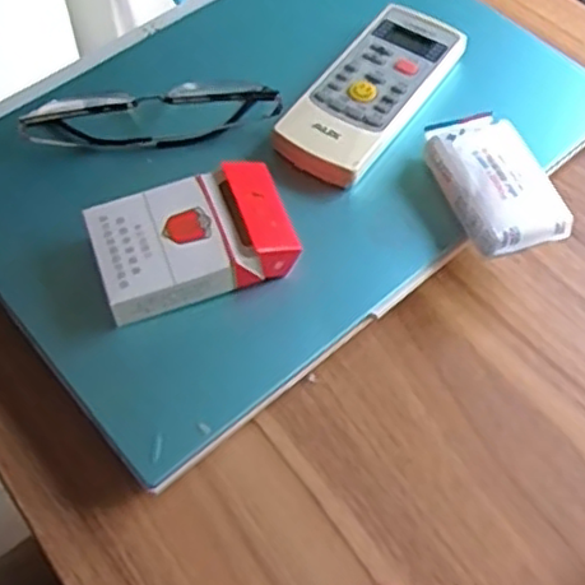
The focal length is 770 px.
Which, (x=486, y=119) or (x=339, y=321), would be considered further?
(x=486, y=119)

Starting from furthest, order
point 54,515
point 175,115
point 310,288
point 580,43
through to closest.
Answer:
1. point 580,43
2. point 175,115
3. point 310,288
4. point 54,515

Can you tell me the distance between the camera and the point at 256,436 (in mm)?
375

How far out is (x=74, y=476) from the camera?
36.7 centimetres

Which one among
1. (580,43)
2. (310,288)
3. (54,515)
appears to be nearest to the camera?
(54,515)

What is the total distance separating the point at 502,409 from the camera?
388mm

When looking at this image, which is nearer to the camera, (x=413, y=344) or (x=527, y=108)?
(x=413, y=344)

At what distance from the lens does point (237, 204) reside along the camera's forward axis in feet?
1.248

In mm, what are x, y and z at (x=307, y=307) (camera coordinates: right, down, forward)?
(7, 7, 386)

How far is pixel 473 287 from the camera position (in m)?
0.417

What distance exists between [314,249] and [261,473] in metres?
0.118

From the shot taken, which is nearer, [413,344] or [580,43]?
[413,344]

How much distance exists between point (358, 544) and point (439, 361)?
101 millimetres

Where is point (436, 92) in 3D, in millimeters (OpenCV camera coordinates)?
(86, -120, 462)

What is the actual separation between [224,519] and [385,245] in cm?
15.8

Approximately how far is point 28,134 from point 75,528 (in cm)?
21.2

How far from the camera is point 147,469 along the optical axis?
1.125ft

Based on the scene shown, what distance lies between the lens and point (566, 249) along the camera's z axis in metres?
0.436

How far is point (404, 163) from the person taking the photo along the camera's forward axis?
433mm

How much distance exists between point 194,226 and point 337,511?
0.491 ft

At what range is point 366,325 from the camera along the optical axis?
400 millimetres

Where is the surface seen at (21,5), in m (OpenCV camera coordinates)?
(-0.404, -0.427, 1.114)

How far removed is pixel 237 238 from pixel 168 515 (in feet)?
0.433
